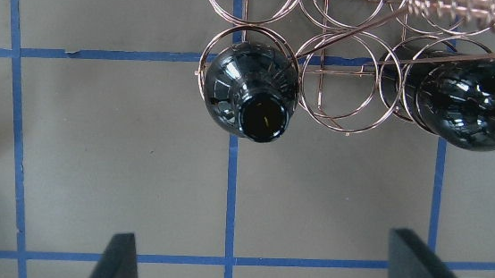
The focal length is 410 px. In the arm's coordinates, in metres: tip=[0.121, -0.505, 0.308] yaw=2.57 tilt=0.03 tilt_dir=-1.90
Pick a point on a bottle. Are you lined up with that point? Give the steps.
Bottle: pixel (249, 113)
Spot straight below the gripper: (242, 120)
Offset right in the image ≈ -0.002 m
Offset up in the image ≈ 0.042 m
Image right, in the arm's axes = (cos(yaw), sin(yaw)) = (cos(2.57), sin(2.57)) = (-0.841, 0.541)
Image up, in the arm's axes = (-sin(yaw), cos(yaw)) = (-0.541, -0.841)
Move = offset right * image right + offset up * image up = -0.002 * (-0.841, 0.541) + 0.042 * (-0.541, -0.841) = (-0.021, -0.036) m
Goal = tip + move = (0.121, -0.505) + (-0.021, -0.036) = (0.100, -0.541) m
Length of the move = sqrt((-0.021)^2 + (-0.036)^2) = 0.042 m
Lined up (within 0.02 m)? 0.042 >= 0.02, so no
